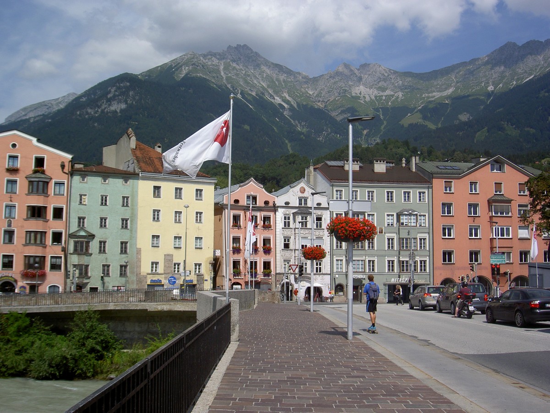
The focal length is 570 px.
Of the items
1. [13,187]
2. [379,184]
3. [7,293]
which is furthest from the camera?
[379,184]

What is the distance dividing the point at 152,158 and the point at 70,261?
16024 millimetres

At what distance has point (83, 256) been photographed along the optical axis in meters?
61.1

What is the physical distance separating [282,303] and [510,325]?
101ft

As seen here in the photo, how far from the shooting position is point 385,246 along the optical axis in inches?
2876

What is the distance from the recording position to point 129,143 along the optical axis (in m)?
69.4

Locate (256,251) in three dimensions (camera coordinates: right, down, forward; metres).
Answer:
(-2.25, 5.56, 71.31)

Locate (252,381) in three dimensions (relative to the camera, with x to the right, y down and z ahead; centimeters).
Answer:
(-37, 292, 959)

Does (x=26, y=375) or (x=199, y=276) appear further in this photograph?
(x=199, y=276)

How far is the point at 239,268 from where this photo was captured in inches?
2785

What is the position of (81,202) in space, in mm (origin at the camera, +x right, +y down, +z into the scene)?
(-20919, -470, 61906)

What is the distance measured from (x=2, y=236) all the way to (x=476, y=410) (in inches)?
2309

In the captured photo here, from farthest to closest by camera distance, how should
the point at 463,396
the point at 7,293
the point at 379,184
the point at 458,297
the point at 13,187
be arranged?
the point at 379,184, the point at 13,187, the point at 7,293, the point at 458,297, the point at 463,396

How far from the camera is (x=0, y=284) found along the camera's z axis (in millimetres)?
57156

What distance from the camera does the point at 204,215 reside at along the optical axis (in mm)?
68312

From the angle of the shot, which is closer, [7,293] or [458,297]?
[458,297]

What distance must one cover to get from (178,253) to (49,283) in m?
14.2

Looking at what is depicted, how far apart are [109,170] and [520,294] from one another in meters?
50.9

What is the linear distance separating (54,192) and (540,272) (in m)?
51.0

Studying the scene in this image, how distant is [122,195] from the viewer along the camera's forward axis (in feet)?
211

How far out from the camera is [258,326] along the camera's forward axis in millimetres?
20484

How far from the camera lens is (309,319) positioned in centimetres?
2520

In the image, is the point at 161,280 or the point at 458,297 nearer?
the point at 458,297
